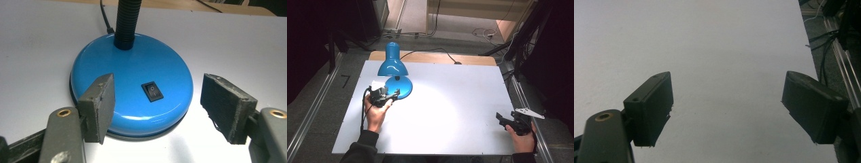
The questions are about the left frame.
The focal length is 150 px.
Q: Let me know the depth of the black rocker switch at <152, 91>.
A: Approximately 145 mm.
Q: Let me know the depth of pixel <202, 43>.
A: Approximately 268 mm.
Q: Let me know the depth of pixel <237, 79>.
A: Approximately 226 mm.
